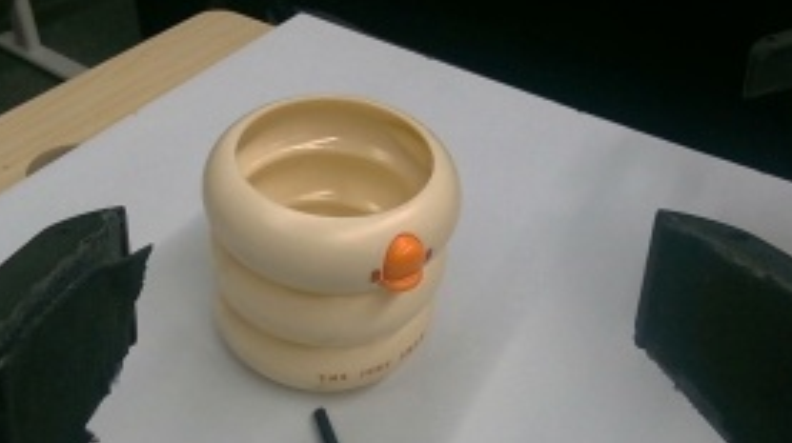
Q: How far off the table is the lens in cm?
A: Approximately 24.8 centimetres
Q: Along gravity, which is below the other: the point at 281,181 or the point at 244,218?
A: The point at 281,181
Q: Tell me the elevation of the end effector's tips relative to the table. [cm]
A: Approximately 16.6 centimetres
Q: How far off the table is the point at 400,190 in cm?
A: Approximately 6.9 centimetres
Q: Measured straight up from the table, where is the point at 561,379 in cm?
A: Approximately 0.0 centimetres
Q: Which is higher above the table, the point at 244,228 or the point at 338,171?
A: The point at 244,228
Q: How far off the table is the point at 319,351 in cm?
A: Approximately 3.4 centimetres
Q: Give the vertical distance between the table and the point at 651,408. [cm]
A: Approximately 0.0 centimetres
